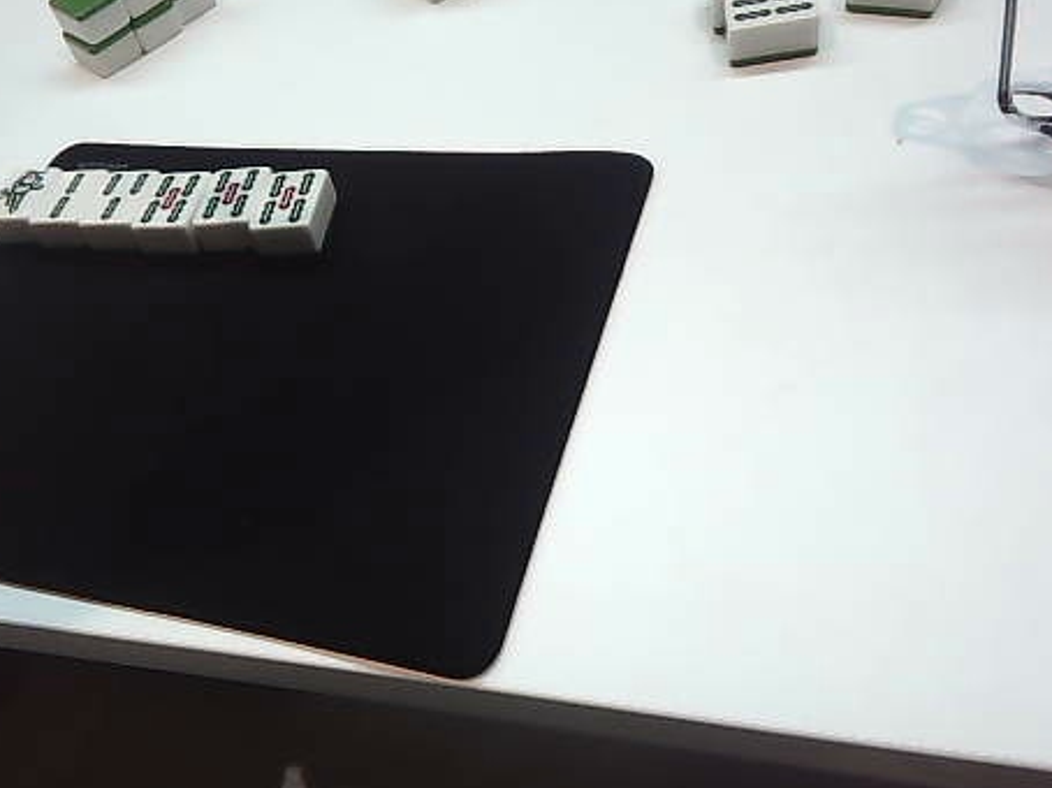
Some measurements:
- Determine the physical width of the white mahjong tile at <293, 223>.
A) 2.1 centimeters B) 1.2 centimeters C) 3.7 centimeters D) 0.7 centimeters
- C
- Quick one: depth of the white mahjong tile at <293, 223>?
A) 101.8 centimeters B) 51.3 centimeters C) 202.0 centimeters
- B
